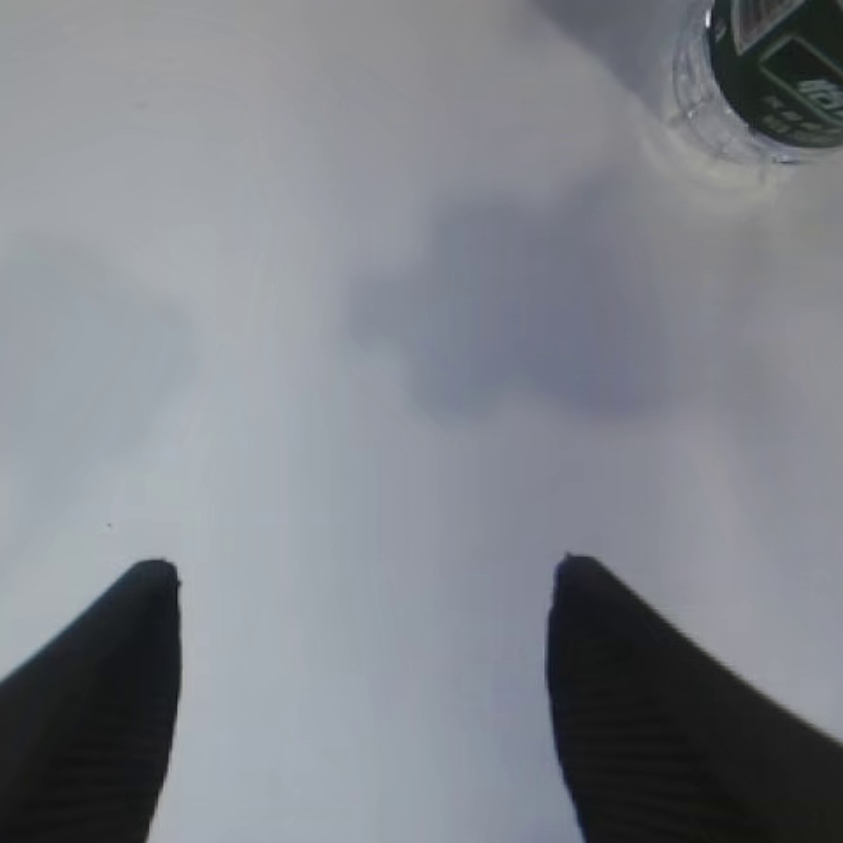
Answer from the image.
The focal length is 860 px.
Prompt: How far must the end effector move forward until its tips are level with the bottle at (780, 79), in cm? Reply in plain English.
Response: Ignoring sideways offset, the bottle at (780, 79) is ahead of the fingertips along the approach axis by 12.6 centimetres.

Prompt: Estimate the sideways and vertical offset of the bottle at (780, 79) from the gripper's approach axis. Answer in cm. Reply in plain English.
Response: To center the bottle at (780, 79) on the tool axis, the gripper moves 10.2 centimetres to the right and 6.8 centimetres up.

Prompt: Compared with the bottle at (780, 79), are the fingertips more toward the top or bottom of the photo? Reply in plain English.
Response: The fingertips are closer to the bottom edge than the bottle at (780, 79).

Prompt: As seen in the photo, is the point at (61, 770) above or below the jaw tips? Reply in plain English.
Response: The point at (61, 770) appears below the jaw tips in the photo.

